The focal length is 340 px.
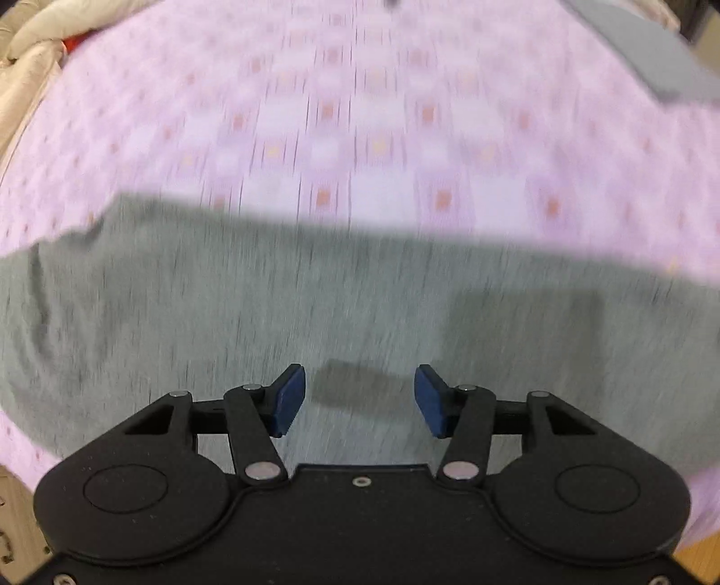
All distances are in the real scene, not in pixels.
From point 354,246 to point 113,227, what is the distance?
0.21 metres

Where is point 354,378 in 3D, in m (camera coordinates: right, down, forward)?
(-0.006, 0.047, 0.201)

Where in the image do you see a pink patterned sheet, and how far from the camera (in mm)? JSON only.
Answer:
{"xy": [360, 112], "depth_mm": 250}

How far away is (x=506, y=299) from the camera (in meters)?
0.20

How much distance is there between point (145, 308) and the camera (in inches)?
8.61

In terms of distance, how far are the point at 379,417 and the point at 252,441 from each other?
0.13 m

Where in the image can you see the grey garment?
(652,49)

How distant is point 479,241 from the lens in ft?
0.70

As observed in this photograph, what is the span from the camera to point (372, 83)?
0.852 ft

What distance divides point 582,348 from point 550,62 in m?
0.31

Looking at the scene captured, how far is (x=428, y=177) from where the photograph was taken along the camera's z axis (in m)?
0.23

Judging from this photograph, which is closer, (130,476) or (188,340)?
(130,476)

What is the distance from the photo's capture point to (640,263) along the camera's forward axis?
0.20 meters

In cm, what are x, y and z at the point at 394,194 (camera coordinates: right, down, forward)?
(2.0, -7.3, 22.6)

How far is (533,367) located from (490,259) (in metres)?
0.07

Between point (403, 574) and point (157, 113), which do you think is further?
point (157, 113)

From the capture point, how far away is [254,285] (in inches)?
8.56

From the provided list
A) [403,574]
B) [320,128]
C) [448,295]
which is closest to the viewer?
[403,574]

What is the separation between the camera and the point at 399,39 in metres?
0.28
